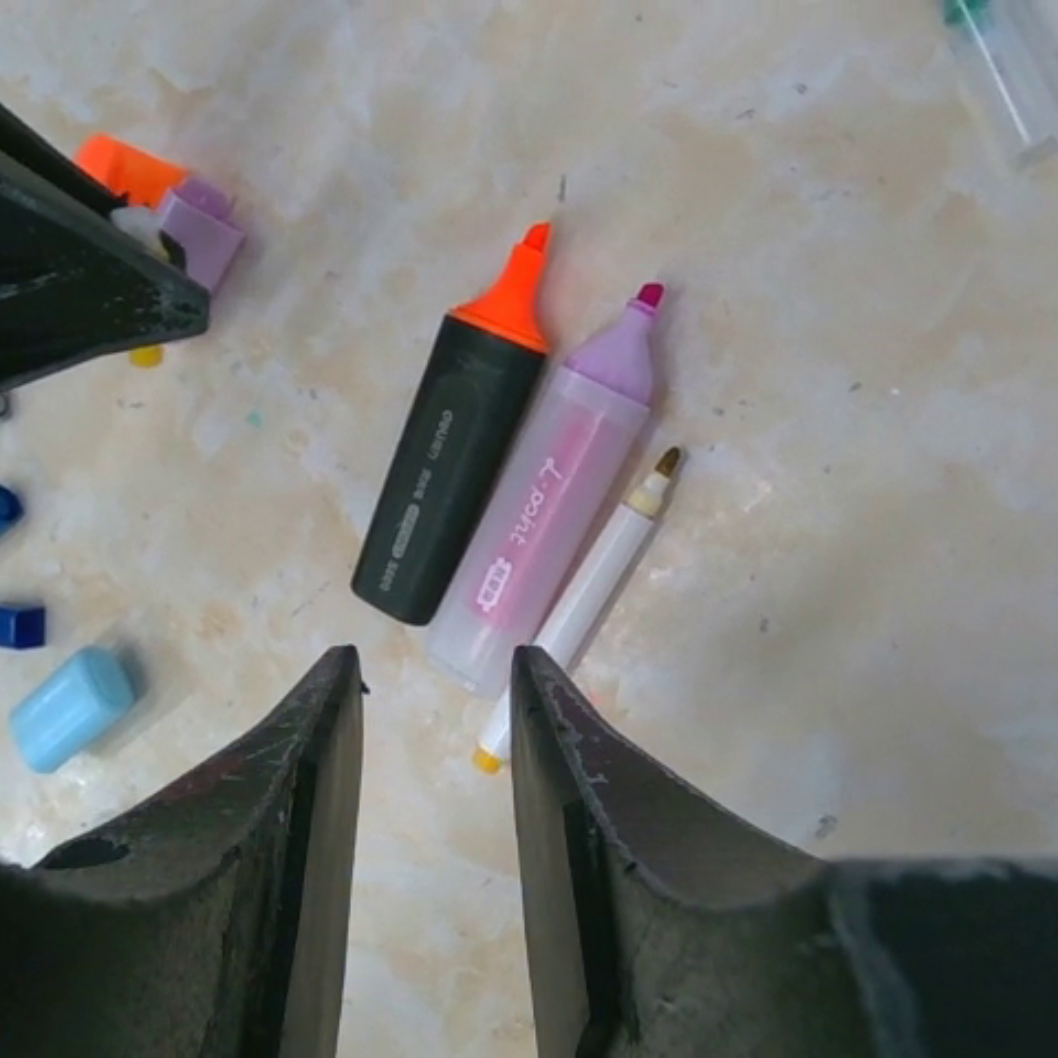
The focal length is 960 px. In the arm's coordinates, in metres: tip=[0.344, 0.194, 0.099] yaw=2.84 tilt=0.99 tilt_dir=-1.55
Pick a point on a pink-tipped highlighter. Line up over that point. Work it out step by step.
Pink-tipped highlighter: at (583, 428)
Where the gripper would land: (597, 639)
Offset right in the picture ≈ 0.002 m
Offset up in the picture ≈ 0.048 m
Picture right, in the arm's axes = (cos(yaw), sin(yaw)) = (cos(2.84), sin(2.84)) = (-0.955, 0.297)
Picture up, in the arm's axes = (-sin(yaw), cos(yaw)) = (-0.297, -0.955)
Move = offset right * picture right + offset up * picture up = 0.002 * (-0.955, 0.297) + 0.048 * (-0.297, -0.955) = (-0.016, -0.045) m
New position = tip + move = (0.344, 0.194) + (-0.016, -0.045) = (0.328, 0.149) m
Length of the move = sqrt((-0.016)^2 + (-0.045)^2) = 0.048 m
Lined up to begin with (within 0.02 m)? 0.048 >= 0.02, so no
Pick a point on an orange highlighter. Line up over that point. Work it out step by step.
Orange highlighter: at (492, 347)
Where the gripper would land: (597, 639)
Offset right in the picture ≈ -0.019 m
Offset up in the picture ≈ 0.067 m
Picture right, in the arm's axes = (cos(yaw), sin(yaw)) = (cos(2.84), sin(2.84)) = (-0.955, 0.297)
Picture up, in the arm's axes = (-sin(yaw), cos(yaw)) = (-0.297, -0.955)
Move = offset right * picture right + offset up * picture up = -0.019 * (-0.955, 0.297) + 0.067 * (-0.297, -0.955) = (-0.002, -0.070) m
New position = tip + move = (0.344, 0.194) + (-0.002, -0.070) = (0.342, 0.124) m
Length of the move = sqrt((-0.002)^2 + (-0.070)^2) = 0.070 m
Lined up to begin with (within 0.02 m)? 0.070 >= 0.02, so no
